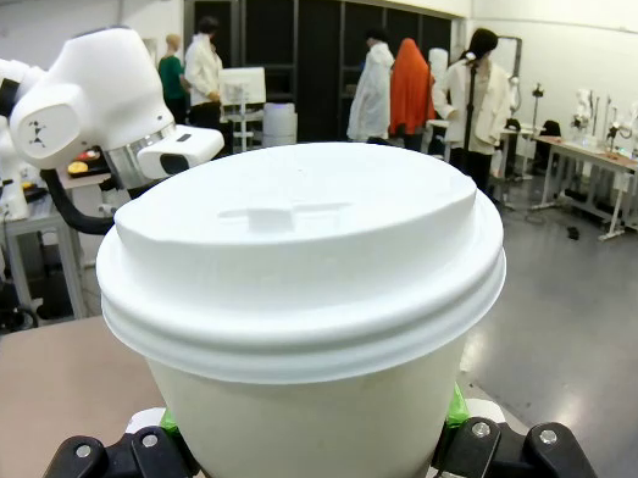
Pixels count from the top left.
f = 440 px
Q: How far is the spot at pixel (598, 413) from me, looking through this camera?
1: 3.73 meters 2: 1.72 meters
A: 2
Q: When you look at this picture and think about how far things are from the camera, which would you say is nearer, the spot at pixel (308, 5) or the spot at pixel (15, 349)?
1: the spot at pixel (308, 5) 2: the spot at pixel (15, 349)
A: 2
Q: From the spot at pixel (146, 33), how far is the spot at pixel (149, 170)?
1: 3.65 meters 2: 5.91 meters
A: 2
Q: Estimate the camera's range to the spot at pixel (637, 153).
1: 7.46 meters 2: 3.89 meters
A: 2
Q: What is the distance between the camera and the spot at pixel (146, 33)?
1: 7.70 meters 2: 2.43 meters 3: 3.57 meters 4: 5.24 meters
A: 4
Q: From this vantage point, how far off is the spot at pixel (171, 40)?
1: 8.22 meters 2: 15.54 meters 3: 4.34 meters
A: 3
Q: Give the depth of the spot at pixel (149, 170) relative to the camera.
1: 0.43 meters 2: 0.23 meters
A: 1
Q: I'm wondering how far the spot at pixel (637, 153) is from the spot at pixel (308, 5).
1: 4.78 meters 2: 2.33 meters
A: 1
